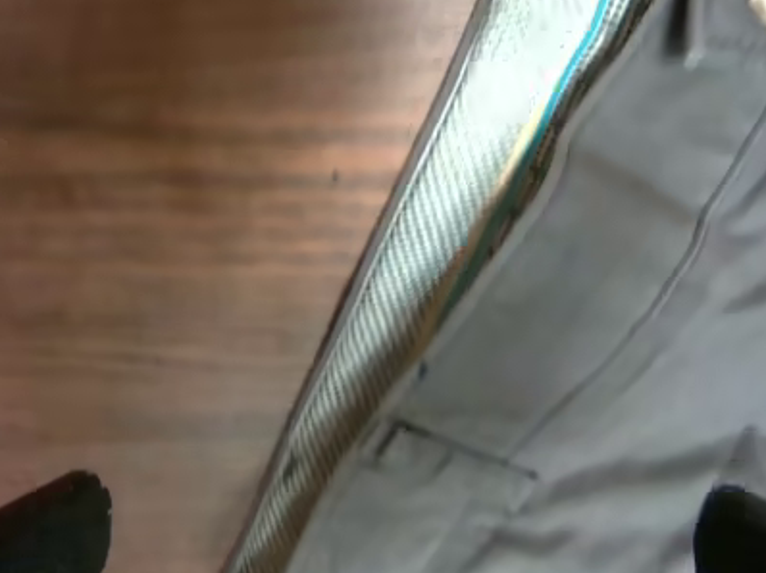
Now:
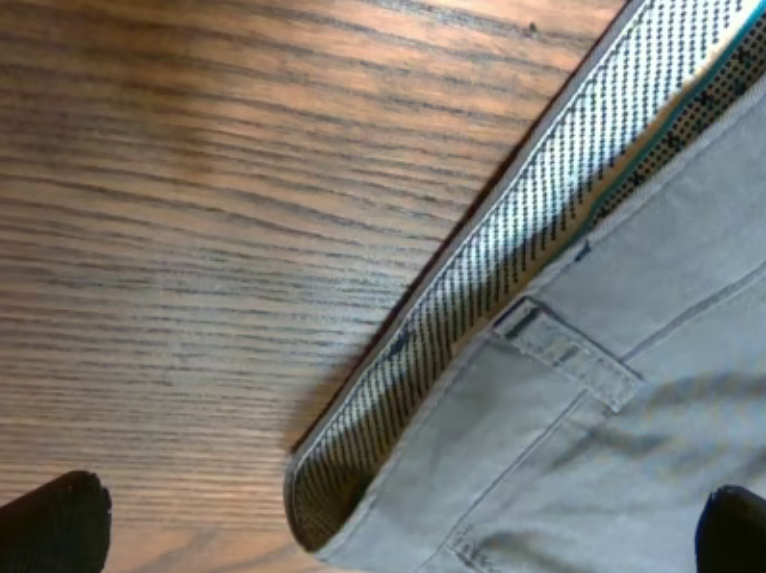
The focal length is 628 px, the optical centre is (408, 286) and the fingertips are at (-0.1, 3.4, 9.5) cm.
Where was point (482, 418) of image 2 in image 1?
[372, 534]
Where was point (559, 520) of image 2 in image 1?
out of view
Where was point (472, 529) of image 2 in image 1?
out of view
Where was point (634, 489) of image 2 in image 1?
out of view
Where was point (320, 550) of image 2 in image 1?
out of view
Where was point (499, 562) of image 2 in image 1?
out of view
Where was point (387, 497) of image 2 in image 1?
out of view
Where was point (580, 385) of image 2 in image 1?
[467, 491]
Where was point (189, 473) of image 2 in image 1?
out of view
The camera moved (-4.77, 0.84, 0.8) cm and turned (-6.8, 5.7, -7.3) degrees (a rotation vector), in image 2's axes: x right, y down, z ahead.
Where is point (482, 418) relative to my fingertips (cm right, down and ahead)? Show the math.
In image 1: (372, 534)
Lens distortion: small
Corrected for the turn = (372, 534) rotated by (6.8, -5.7, 7.3) degrees = (285, 444)
Shift in x = 285 − 482 = -197 px
Pixels from centre = 285 − 408 = -123 px
Depth = (focal length × move right − pixels from centre × move ahead) ÷ shift = (628 × (-4.77) − (-123) × 0.8) ÷ (-197) = (-2995.56 − (-98.4)) ÷ (-197) = -2897.16 ÷ (-197) = 14.7 cm
Right of the camera = (x − centre x) × depth ÷ focal length = (482 − 408) × 14.7 ÷ 628 = 1.7 cm
Down from the camera = (y − centre y) × depth ÷ focal length = (418 − 286) × 14.7 ÷ 628 = 3.1 cm
Offset = (right, down, depth) − fingertips = (1.7, 3.1, 14.7) − (-0.1, 3.4, 9.5) = (1.8, -0.3, 5.2) cm
Between the fingers? no
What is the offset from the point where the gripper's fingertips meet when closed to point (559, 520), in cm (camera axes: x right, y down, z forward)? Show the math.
In image 1: out of view, so can't triangulate
Estimated depth ≈ 17.0 cm
Right of the camera = (x − centre x) × depth ÷ focal length = (559 − 408) × 17.0 ÷ 628 = 4.1 cm
Down from the camera = (y − centre y) × depth ÷ focal length = (520 − 286) × 17.0 ÷ 628 = 6.3 cm
Offset = (right, down, depth) − fingertips = (4.1, 6.3, 17.0) − (-0.1, 3.4, 9.5) = (4.2, 2.9, 7.5) cm
Between the fingers? no
